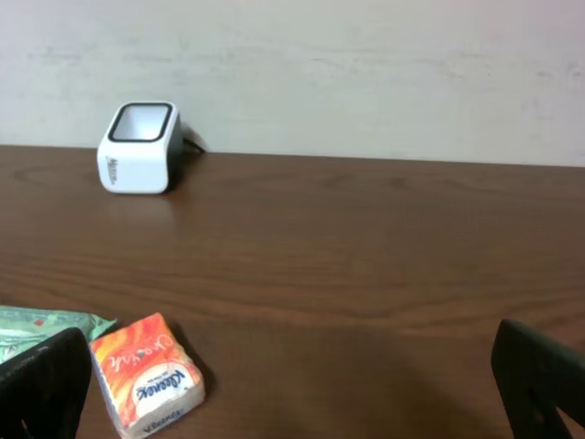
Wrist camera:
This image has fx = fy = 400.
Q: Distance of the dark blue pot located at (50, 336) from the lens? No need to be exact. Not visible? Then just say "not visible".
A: not visible
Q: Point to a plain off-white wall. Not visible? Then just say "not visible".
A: (386, 61)
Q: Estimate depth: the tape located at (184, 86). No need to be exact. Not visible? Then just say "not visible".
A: not visible
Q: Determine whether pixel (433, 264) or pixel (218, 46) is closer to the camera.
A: Pixel (433, 264)
